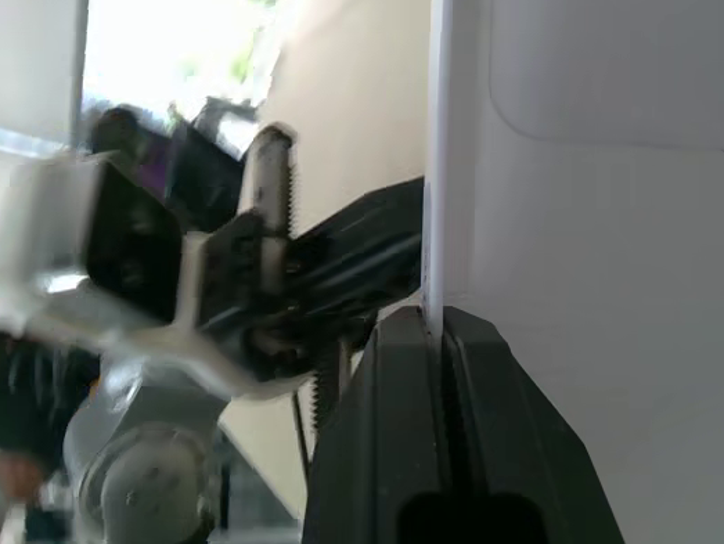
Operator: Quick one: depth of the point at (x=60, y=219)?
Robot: 0.133 m
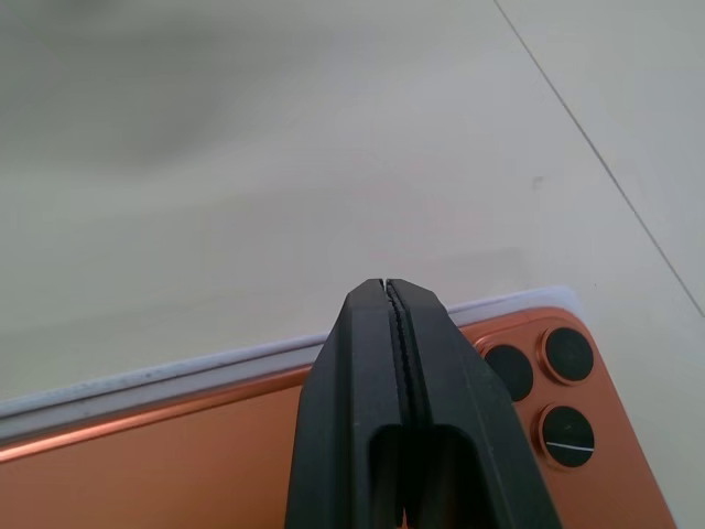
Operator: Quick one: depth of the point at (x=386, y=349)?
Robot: 0.068 m
